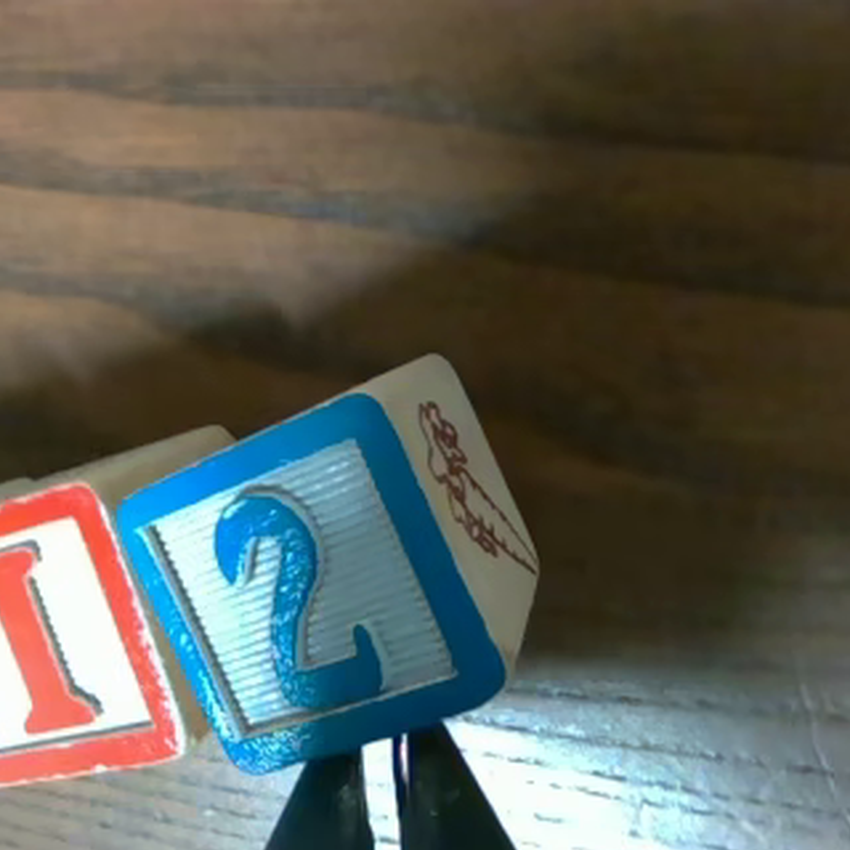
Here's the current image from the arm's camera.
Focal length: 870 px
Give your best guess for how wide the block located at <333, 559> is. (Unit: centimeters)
about 3.7 centimeters
